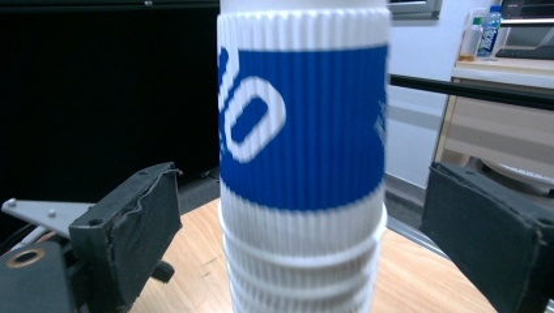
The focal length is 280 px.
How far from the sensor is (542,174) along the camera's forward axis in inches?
44.45

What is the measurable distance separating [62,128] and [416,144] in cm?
158.6

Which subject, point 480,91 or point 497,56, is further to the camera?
point 497,56

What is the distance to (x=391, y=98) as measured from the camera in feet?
4.84

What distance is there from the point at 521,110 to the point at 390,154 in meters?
0.60

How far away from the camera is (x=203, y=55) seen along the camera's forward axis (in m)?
1.32

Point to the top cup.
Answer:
(301, 131)

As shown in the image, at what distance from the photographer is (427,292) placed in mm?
397

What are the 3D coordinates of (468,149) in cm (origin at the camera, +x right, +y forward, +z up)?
(89.5, 130.7, 3.7)

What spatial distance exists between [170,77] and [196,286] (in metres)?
1.05

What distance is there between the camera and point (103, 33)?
3.393ft

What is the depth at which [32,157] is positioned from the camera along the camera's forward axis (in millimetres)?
1029

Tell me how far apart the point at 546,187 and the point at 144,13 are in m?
2.12

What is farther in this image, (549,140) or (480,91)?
(549,140)

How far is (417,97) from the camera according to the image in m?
1.38

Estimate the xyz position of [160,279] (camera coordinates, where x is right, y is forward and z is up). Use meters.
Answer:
(-0.144, 0.351, -0.153)

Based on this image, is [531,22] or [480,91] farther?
[531,22]

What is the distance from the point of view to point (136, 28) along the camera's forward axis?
3.591 feet
